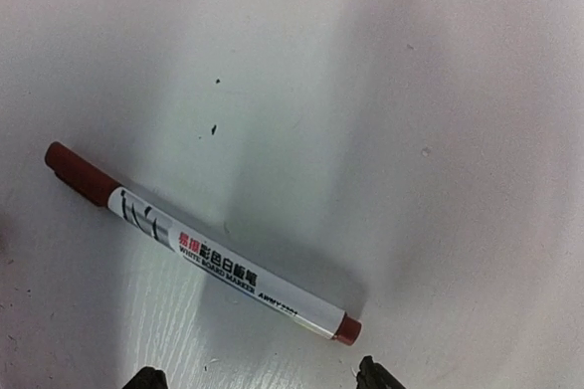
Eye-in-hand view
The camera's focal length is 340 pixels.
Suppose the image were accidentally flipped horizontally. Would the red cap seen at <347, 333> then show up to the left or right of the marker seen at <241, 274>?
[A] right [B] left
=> B
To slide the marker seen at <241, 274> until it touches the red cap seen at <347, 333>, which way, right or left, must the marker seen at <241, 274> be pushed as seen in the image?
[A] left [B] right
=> B
